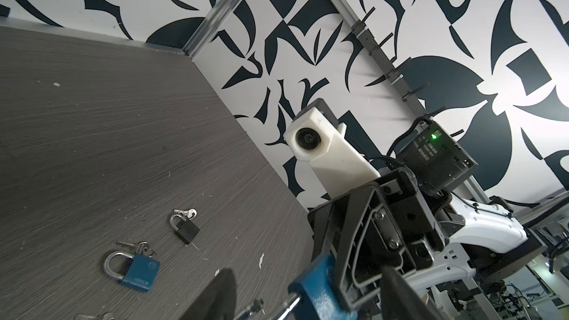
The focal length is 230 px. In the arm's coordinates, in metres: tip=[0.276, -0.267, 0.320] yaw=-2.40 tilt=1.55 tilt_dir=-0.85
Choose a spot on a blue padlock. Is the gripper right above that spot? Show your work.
Blue padlock: at (138, 278)
Going straight down, the gripper lands at: (275, 303)
Gap right in the picture ≈ -0.011 m
Gap up in the picture ≈ 0.136 m
Picture right, in the arm's axes = (cos(yaw), sin(yaw)) = (cos(-2.40), sin(-2.40)) = (-0.737, -0.675)
Picture up, in the arm's axes = (-sin(yaw), cos(yaw)) = (0.675, -0.737)
Move = gap right × picture right + gap up × picture up = -0.011 × (-0.737, -0.675) + 0.136 × (0.675, -0.737) = (0.100, -0.093) m
New position = tip + move = (0.276, -0.267) + (0.100, -0.093) = (0.376, -0.360) m
Length of the move = √(0.100² + (-0.093)²) = 0.137 m
Lined up (within 0.02 m)? 0.137 ≥ 0.02, so no
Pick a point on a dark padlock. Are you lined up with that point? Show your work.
Dark padlock: at (184, 227)
Going straight down, the gripper lands at: (275, 303)
Gap right in the picture ≈ 0.009 m (measured in the arm's xy plane; from this camera angle, the point appears left of the landing spot)
Gap up in the picture ≈ 0.233 m
Picture right, in the arm's axes = (cos(yaw), sin(yaw)) = (cos(-2.40), sin(-2.40)) = (-0.737, -0.675)
Picture up, in the arm's axes = (-sin(yaw), cos(yaw)) = (0.675, -0.737)
Move = gap right × picture right + gap up × picture up = 0.009 × (-0.737, -0.675) + 0.233 × (0.675, -0.737) = (0.151, -0.178) m
New position = tip + move = (0.276, -0.267) + (0.151, -0.178) = (0.427, -0.445) m
Length of the move = √(0.151² + (-0.178)²) = 0.233 m
Lined up (within 0.02 m)? 0.233 ≥ 0.02, so no
